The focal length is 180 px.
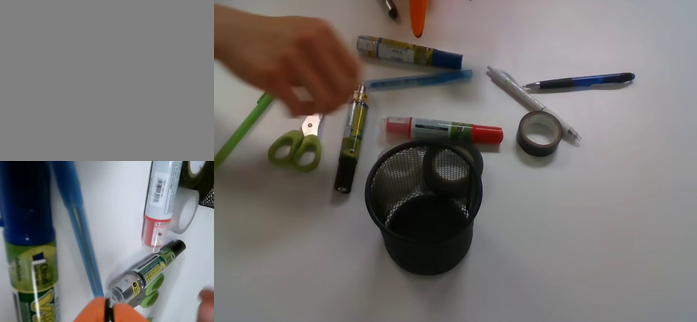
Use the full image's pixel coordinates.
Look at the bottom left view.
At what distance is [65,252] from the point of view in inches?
4.26

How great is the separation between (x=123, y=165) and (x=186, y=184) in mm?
74

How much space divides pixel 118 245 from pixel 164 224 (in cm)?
4.1

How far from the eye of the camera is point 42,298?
0.268 feet

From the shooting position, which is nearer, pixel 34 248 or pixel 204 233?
pixel 34 248

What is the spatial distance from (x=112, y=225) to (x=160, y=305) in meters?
0.236

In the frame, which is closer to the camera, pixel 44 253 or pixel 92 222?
pixel 44 253

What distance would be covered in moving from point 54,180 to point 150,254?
0.134 metres

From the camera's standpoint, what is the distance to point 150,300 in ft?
0.769

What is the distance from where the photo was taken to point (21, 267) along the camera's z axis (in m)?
0.075

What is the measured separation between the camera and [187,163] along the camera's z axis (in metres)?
0.143

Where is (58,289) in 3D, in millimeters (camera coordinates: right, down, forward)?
(-24, 24, 90)

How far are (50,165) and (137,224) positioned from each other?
87 millimetres

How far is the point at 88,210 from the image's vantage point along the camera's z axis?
10.9cm

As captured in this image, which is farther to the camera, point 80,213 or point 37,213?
point 80,213

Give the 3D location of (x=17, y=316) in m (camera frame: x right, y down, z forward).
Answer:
(-0.042, 0.036, 0.087)

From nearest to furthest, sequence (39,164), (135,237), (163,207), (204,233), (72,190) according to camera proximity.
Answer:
(39,164), (72,190), (163,207), (135,237), (204,233)

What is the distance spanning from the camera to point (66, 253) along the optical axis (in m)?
0.109

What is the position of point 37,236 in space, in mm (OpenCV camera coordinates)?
(-27, -2, 73)

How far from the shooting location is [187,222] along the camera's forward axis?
18.9cm

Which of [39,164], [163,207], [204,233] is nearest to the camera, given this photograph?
[39,164]

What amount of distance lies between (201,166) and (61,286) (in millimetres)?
160

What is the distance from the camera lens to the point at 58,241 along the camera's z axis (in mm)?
102
